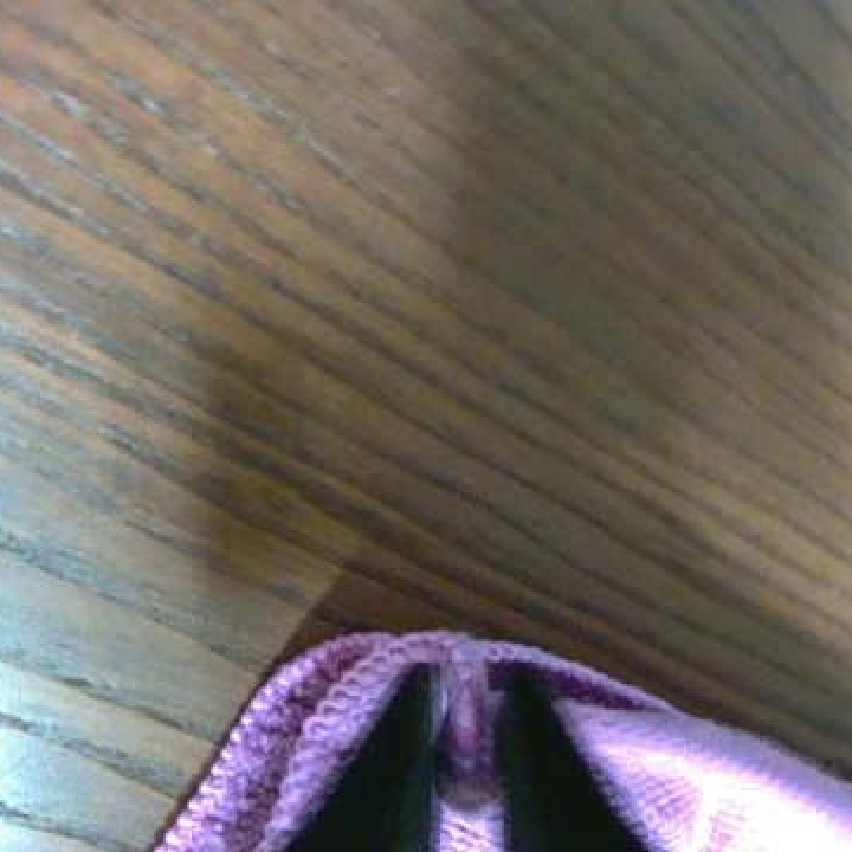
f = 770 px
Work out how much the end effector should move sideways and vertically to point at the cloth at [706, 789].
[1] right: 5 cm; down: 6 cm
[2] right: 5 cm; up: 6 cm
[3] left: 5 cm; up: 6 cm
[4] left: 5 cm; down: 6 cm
1
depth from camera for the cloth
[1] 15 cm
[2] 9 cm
1
